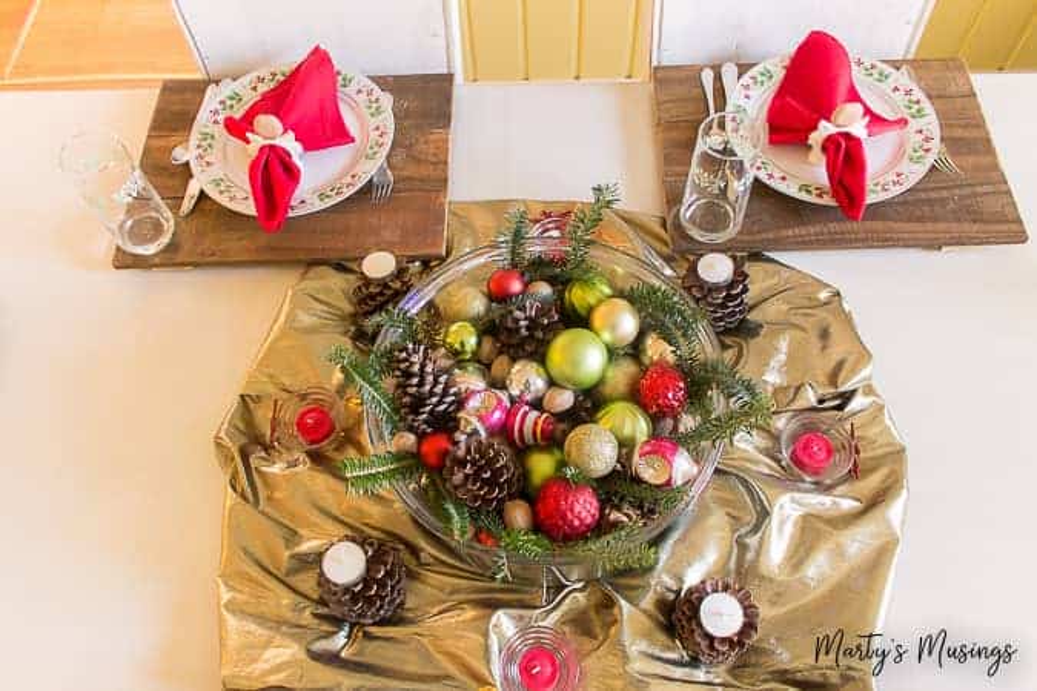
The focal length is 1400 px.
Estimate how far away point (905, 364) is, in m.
1.575
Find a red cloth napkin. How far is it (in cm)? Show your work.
Pixel: (819, 103)
Opposite edges: (801, 43), (861, 217)
Span in pixels = √((861 - 801)² + (217 - 43)²) = 184 px
Real span ≈ 22.0 cm
Depth = focal length · real span / span in pixels = 1400 · 22.0 / 184 = 167.4 cm
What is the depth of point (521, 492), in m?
1.406
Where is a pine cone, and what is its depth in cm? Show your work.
Pixel: (369, 587)
Opposite edges: (338, 616), (400, 553)
Span in pixels = √((400 - 338)² + (616 - 553)²) = 88 px
Real span ≈ 8.8 cm
Depth = focal length · real span / span in pixels = 1400 · 8.8 / 88 = 140.0 cm
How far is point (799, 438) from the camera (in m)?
1.512
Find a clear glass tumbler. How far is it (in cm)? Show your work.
Pixel: (719, 178)
Opposite edges: (704, 241), (735, 112)
Span in pixels = √((735 - 704)² + (241 - 112)²) = 133 px
Real span ≈ 15.9 cm
Depth = focal length · real span / span in pixels = 1400 · 15.9 / 133 = 167.4 cm
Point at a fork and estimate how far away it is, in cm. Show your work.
Pixel: (942, 154)
Opposite edges: (904, 65), (951, 174)
Span in pixels = √((951 - 904)² + (174 - 65)²) = 119 px
Real span ≈ 14.3 cm
Depth = focal length · real span / span in pixels = 1400 · 14.3 / 119 = 168.2 cm
